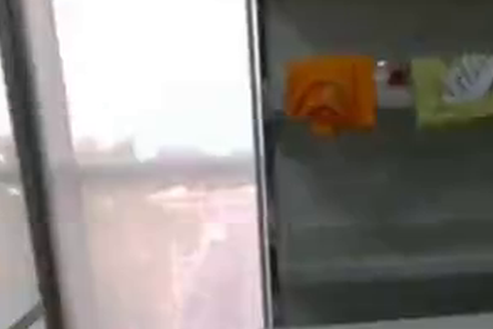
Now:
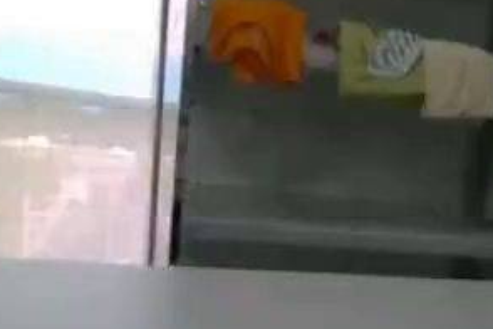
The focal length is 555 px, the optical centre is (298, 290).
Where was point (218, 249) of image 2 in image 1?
[328, 287]
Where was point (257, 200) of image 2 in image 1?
[357, 237]
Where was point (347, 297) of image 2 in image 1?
out of view
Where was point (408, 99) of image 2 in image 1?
[491, 119]
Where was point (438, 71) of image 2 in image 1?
out of view
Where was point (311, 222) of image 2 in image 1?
[408, 253]
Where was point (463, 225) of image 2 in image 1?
out of view
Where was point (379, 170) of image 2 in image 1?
[481, 186]
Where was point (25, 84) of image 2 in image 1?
[146, 163]
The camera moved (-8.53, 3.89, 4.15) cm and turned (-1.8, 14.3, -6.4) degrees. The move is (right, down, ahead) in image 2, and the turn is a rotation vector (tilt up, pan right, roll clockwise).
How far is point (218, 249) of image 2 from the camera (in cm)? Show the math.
Match in image 1: (328, 287)
Lens distortion: small
Corrected for the turn = (328, 287) rotated by (1.8, -14.3, 6.4) degrees = (189, 265)
Shift in x = 189 − 218 = -29 px
Pixels from centre = 189 − 298 = -109 px
Depth = (focal length × move right − pixels from centre × move ahead) ÷ shift = (555 × (-8.53) − (-109) × 4.15) ÷ (-29) = (-4734.15 − (-452.35)) ÷ (-29) = -4281.8 ÷ (-29) = 147.6 cm
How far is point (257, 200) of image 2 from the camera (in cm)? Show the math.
Match in image 1: (357, 237)
Lens distortion: small
Corrected for the turn = (357, 237) rotated by (1.8, -14.3, 6.4) degrees = (225, 218)
Shift in x = 225 − 257 = -32 px
Pixels from centre = 225 − 298 = -73 px
Depth = (focal length × move right − pixels from centre × move ahead) ÷ shift = (555 × (-8.53) − (-73) × 4.15) ÷ (-32) = (-4734.15 − (-302.95)) ÷ (-32) = -4431.2 ÷ (-32) = 138.5 cm
